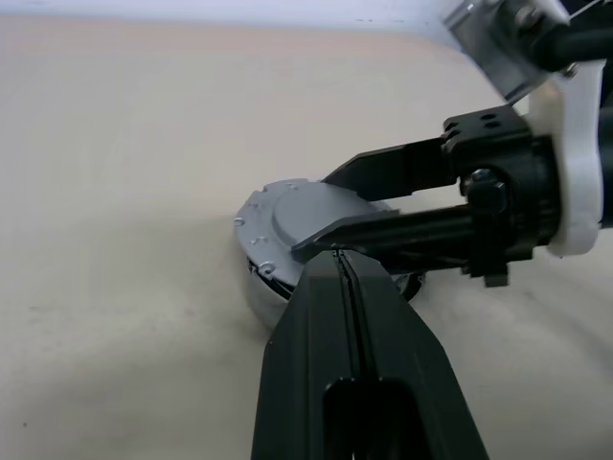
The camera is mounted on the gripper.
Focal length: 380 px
**Find the distance between the motor housing located at (263, 298) and the camera.**
16.7cm

**Which one is more distant from the lens: the surface at (367, 317) or the surface at (531, 81)?**
the surface at (531, 81)

**Tell me the distance between the camera and the surface at (2, 296).**
17.4cm

**please estimate depth for the surface at (438, 347)**
6.5cm

**Work out how far the surface at (69, 315) is from the camera's viewpoint.**
17.0cm

**In this picture, how far from the camera is the surface at (530, 123)?**
13.5cm

**How far does the surface at (34, 324) lie from the point of view of this shot?**
16.5cm

**Roughly how far is the surface at (438, 347) from the motor housing located at (263, 298) in the actual scene?**
11.1cm

